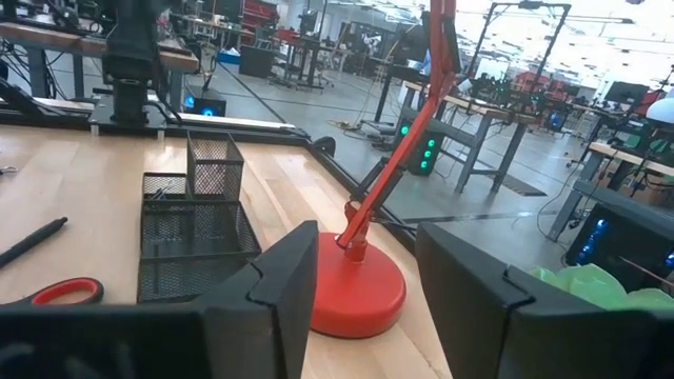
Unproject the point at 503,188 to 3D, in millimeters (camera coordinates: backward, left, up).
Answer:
(-3714, -1832, -4)

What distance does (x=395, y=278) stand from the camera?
380 millimetres

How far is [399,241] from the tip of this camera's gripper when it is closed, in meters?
0.418

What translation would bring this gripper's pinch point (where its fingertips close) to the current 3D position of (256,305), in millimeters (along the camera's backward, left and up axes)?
(52, 24, -1)

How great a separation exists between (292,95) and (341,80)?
0.765 metres

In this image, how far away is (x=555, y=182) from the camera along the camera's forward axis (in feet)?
13.134

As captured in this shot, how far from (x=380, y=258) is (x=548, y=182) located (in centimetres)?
432.0

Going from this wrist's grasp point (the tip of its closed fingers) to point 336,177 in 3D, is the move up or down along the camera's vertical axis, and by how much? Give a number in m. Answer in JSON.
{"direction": "up", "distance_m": 0.041}

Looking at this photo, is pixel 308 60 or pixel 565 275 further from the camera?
pixel 308 60

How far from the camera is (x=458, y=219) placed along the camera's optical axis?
2720mm

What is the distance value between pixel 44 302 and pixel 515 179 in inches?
170.66

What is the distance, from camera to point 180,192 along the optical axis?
46.0cm

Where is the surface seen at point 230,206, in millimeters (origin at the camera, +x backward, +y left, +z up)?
(-399, 123, -21)

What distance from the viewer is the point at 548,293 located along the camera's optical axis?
6.3cm

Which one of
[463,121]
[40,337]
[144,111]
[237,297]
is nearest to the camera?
[40,337]

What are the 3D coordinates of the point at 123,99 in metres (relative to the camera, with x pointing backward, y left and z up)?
(-0.632, 0.395, 0.166)

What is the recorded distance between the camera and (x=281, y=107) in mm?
4018

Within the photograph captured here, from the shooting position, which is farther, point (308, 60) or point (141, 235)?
point (308, 60)

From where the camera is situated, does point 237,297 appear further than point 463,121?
No

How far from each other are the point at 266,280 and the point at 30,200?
1.578ft

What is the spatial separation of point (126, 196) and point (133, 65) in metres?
0.283

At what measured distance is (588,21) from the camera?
398.7 cm

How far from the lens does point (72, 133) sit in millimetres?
595

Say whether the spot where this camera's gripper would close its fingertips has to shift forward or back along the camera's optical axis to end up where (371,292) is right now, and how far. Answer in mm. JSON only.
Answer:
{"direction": "forward", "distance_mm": 239}

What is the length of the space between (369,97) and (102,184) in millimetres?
4391

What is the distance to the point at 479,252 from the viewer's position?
81 millimetres

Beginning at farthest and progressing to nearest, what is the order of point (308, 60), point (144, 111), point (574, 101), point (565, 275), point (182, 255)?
point (308, 60) > point (574, 101) > point (144, 111) > point (182, 255) > point (565, 275)
